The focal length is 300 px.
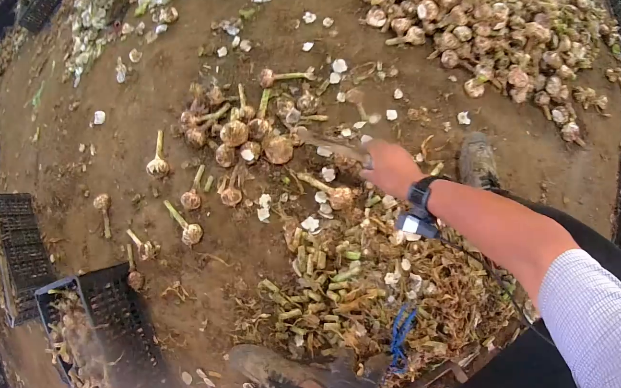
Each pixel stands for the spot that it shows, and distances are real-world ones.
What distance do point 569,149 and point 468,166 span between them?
1.199 ft

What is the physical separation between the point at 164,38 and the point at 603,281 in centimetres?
104.1

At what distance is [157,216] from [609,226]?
4.112ft

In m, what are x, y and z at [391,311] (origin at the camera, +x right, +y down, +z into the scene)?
(0.162, 0.240, 0.551)

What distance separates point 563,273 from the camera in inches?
7.77

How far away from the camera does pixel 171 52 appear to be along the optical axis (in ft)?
2.306

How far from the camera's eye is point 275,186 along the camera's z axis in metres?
0.677

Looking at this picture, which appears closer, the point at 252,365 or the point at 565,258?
the point at 565,258

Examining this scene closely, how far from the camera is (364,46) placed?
663mm

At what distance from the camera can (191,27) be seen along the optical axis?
69.7 cm

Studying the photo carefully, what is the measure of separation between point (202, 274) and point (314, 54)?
59.7 cm

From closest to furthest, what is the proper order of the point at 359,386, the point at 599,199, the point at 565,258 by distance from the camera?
the point at 565,258 → the point at 359,386 → the point at 599,199

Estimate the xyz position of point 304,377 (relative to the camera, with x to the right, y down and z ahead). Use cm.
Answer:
(-2.8, 39.3, 55.2)

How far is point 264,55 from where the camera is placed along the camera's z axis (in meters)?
0.696

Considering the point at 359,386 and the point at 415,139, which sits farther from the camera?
the point at 415,139

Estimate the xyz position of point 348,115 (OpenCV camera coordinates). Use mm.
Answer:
(87, -188, 688)

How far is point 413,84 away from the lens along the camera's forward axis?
0.658 metres

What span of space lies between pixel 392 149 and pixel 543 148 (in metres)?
0.492

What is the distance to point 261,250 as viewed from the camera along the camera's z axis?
2.162 feet

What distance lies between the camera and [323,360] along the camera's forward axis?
1.983 feet

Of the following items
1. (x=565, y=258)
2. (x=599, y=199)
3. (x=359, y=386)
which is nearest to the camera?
(x=565, y=258)

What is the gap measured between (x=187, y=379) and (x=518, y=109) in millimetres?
1139

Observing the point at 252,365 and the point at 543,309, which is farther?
the point at 252,365
